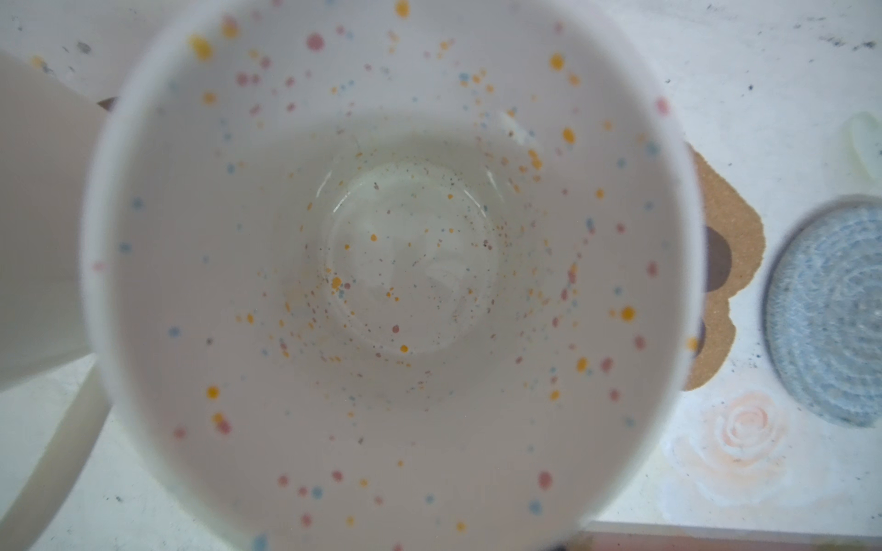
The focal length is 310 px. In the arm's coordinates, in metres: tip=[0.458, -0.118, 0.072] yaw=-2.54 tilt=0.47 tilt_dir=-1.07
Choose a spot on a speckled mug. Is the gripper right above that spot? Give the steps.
Speckled mug: at (393, 251)
Spot straight below the gripper: (420, 377)
Offset right in the picture ≈ -0.013 m
Offset up in the picture ≈ 0.056 m
Picture right, in the arm's axes = (cos(yaw), sin(yaw)) = (cos(-2.54), sin(-2.54)) = (-0.824, -0.566)
Picture up, in the arm's axes = (-sin(yaw), cos(yaw)) = (0.566, -0.824)
Move = offset right * picture right + offset up * picture up = -0.013 * (-0.824, -0.566) + 0.056 * (0.566, -0.824) = (0.042, -0.039) m
Goal = tip + move = (0.458, -0.118) + (0.042, -0.039) = (0.500, -0.157) m
Distance to move = sqrt(0.042^2 + (-0.039)^2) = 0.057 m
Lined up (within 0.02 m)? 0.057 >= 0.02, so no
